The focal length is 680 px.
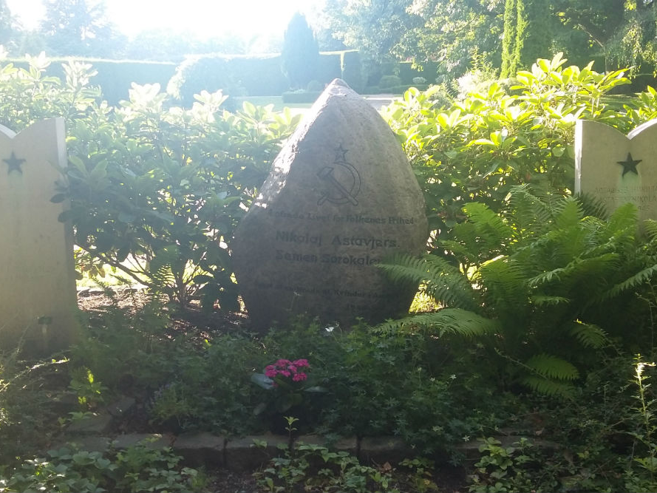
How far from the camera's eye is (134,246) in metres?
4.78

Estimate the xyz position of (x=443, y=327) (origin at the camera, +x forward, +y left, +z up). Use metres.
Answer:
(3.75, -0.63, -0.44)

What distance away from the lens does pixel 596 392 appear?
348 centimetres

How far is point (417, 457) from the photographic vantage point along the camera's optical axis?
320 centimetres

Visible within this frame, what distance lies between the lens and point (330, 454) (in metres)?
3.12

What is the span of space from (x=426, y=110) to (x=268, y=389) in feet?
11.3

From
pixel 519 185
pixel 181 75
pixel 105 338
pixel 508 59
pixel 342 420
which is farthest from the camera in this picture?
pixel 181 75

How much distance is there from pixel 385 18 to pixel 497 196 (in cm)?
3552

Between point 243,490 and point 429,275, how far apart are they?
6.03 feet

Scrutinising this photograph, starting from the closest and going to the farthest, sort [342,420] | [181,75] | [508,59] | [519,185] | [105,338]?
[342,420] → [105,338] → [519,185] → [508,59] → [181,75]

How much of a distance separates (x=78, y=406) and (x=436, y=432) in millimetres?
2026

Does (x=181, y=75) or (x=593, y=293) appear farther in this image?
(x=181, y=75)

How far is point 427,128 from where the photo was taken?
5.71 m

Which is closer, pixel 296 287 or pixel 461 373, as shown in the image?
pixel 461 373

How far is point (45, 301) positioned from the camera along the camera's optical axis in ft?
15.5

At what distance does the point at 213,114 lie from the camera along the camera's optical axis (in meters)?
5.67

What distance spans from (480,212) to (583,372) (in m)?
1.17

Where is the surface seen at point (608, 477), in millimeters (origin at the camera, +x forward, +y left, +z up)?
(2965, -1218, -1003)

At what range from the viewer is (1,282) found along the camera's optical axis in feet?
15.6

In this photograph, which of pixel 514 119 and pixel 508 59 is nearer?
pixel 514 119

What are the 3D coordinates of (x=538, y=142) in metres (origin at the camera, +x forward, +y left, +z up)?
(5.68, -1.75, 0.87)

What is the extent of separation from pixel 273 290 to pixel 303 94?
2978 cm

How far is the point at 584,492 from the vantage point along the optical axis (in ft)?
9.53
